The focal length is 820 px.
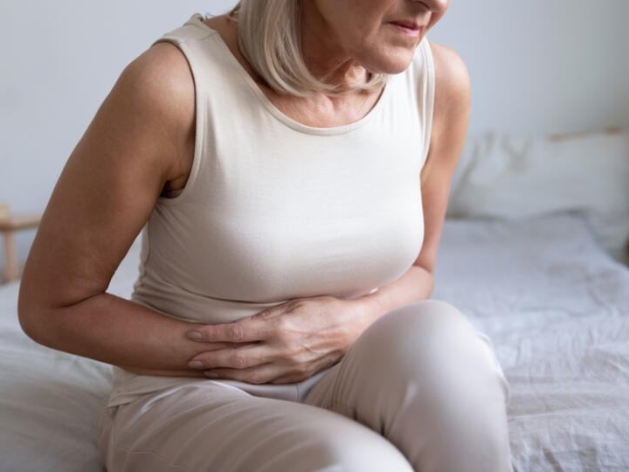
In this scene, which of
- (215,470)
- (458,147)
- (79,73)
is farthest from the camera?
(79,73)

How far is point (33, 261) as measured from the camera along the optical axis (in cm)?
92

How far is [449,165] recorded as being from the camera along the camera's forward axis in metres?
1.22

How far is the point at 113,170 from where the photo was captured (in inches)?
34.2

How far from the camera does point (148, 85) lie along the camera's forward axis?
87 cm

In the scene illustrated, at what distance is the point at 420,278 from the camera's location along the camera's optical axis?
1231mm

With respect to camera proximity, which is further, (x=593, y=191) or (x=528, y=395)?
(x=593, y=191)

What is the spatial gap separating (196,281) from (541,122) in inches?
94.8

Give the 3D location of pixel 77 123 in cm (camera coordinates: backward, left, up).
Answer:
(-323, 94, 45)

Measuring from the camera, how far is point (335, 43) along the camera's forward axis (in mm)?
1026

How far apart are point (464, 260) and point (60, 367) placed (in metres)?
1.22

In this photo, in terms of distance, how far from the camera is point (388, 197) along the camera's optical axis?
3.38 ft

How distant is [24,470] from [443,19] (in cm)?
250

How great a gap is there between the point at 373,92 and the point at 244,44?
0.62 ft

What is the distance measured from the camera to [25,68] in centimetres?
320

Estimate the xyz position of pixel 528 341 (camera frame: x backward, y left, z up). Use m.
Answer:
(-1.41, -0.37, -0.18)

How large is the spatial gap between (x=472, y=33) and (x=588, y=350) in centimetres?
202

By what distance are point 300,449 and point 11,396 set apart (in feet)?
2.02

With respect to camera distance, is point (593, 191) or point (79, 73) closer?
point (593, 191)

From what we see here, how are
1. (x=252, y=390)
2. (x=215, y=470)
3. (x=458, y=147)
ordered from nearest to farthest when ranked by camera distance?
(x=215, y=470) → (x=252, y=390) → (x=458, y=147)

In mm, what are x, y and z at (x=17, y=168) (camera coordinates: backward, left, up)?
(-3264, 1197, 272)

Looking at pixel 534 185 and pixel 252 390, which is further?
pixel 534 185

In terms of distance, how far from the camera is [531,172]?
2.69m
